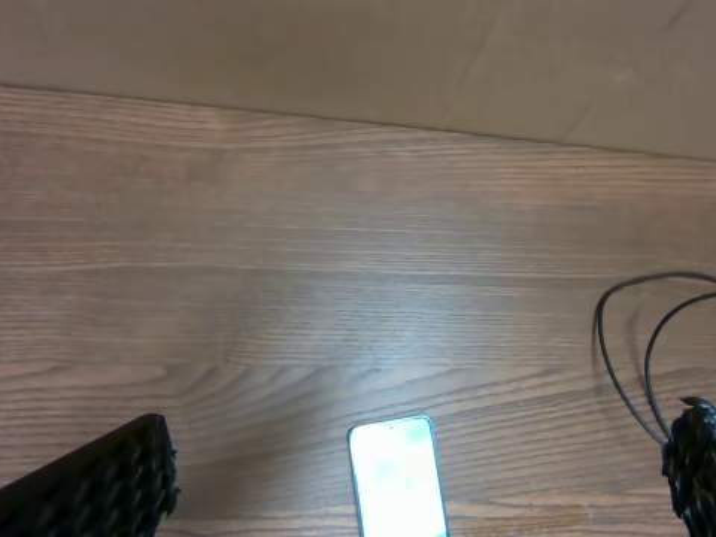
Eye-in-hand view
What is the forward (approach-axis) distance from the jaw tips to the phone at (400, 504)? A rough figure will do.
22 cm.
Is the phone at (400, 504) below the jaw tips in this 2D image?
Yes.
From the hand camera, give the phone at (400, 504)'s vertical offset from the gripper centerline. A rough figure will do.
30 cm down.
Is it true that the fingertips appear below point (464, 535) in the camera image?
No.
